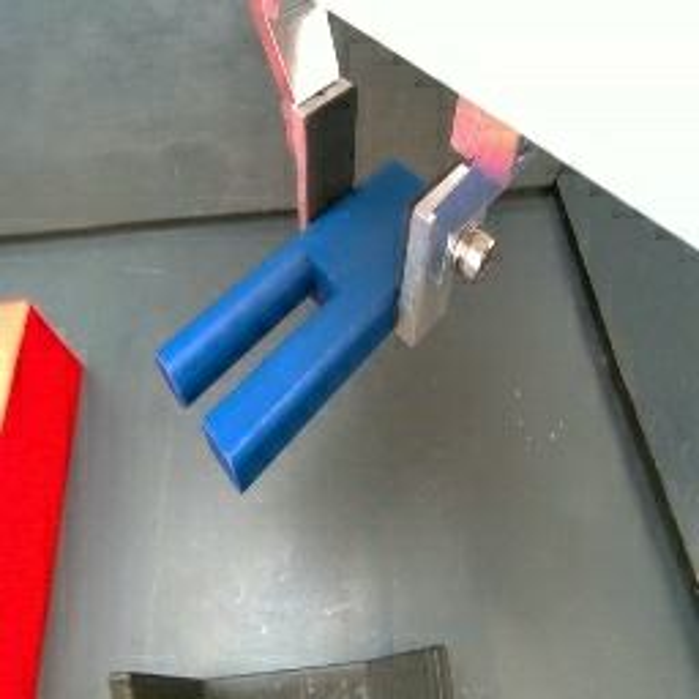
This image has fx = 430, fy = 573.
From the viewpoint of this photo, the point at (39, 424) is 21.1 cm away.
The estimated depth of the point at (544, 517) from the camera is 21.0 cm.
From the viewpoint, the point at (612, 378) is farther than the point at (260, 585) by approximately 3.4 cm.
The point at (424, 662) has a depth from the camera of 15.9 cm.
